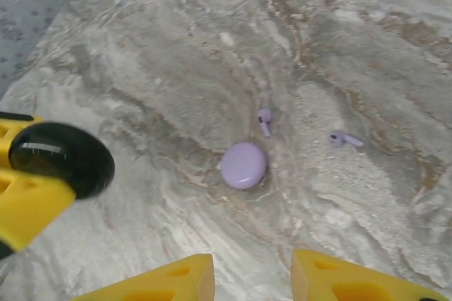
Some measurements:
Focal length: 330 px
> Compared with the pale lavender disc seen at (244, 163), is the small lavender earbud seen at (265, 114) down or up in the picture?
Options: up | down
up
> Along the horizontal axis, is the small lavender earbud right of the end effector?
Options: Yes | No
Yes
